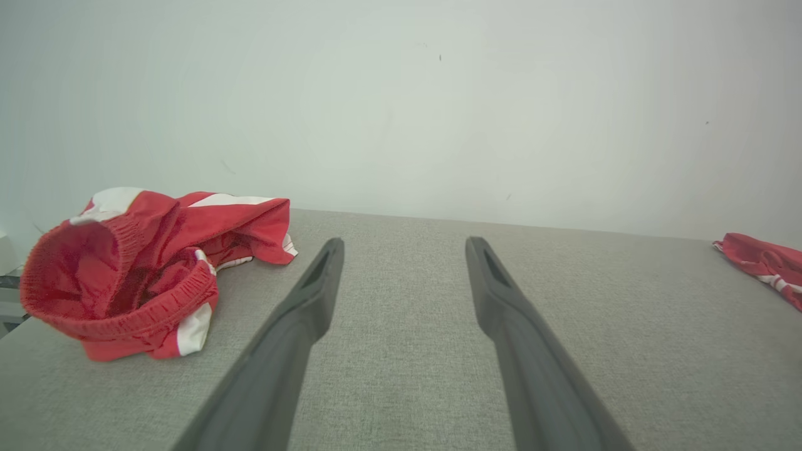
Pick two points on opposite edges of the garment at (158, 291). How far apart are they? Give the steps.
Real size ≈ 12.7 cm
Endpoints: (158, 193), (158, 358)
Size in pixels = 358 - 193 = 165 px
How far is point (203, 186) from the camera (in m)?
0.605
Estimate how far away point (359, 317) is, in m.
0.263
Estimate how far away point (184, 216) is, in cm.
26.0
